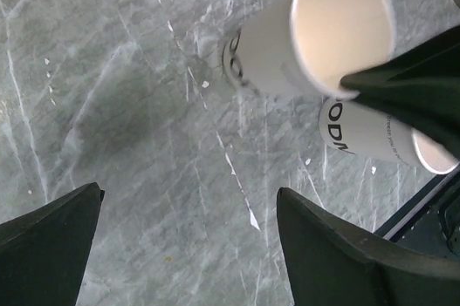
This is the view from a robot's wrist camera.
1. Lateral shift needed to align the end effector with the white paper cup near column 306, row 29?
right: 8.8 cm
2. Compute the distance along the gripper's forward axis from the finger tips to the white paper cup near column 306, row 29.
16.7 cm
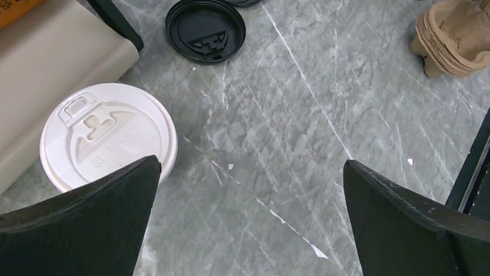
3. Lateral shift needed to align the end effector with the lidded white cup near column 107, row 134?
left: 10.3 cm
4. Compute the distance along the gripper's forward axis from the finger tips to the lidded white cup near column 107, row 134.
5.6 cm
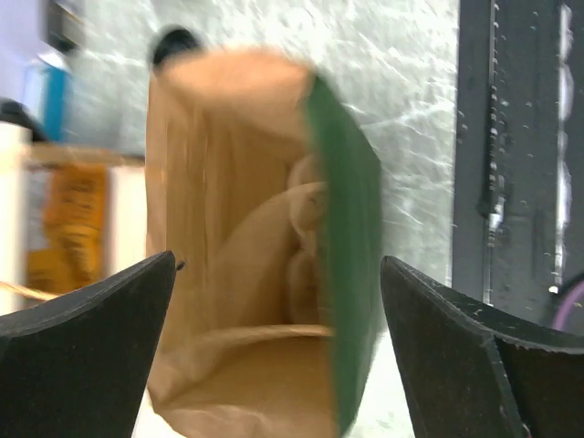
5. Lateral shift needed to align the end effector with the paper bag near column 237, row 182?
left: 4.3 cm
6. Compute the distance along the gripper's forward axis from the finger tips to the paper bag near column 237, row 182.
14.8 cm
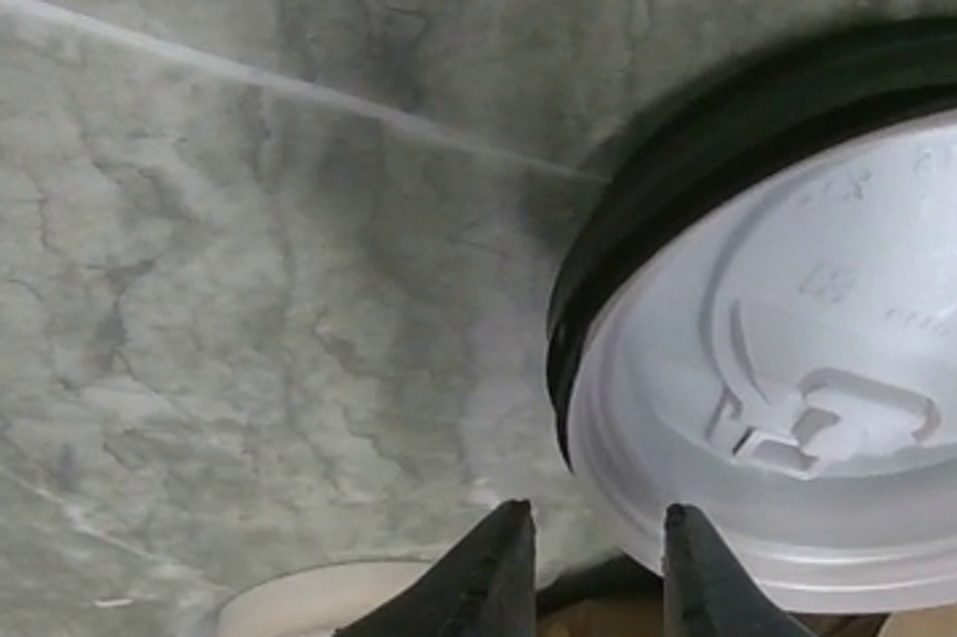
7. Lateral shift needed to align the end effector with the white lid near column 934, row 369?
right: 4.8 cm
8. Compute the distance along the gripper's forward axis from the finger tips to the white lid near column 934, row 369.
1.8 cm
